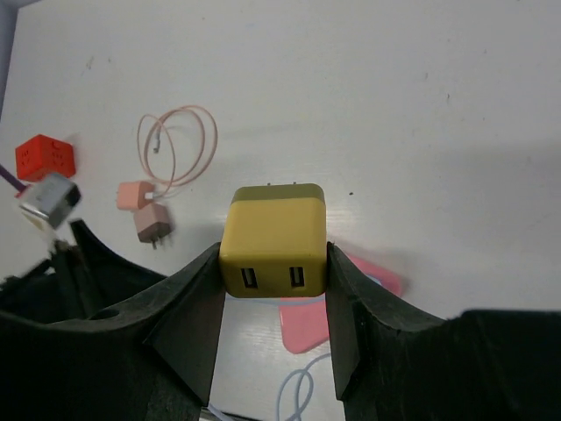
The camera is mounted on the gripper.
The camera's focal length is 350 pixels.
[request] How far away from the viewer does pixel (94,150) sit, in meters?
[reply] It's roughly 0.579 m from the lens.
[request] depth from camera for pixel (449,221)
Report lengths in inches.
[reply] Depth: 14.1 in.
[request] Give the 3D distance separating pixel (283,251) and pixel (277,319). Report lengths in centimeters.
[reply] roughly 31.1 cm
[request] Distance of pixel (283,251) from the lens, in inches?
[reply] 4.9 in.
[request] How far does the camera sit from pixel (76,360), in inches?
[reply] Close to 1.9 in.
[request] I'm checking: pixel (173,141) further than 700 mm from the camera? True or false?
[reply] False
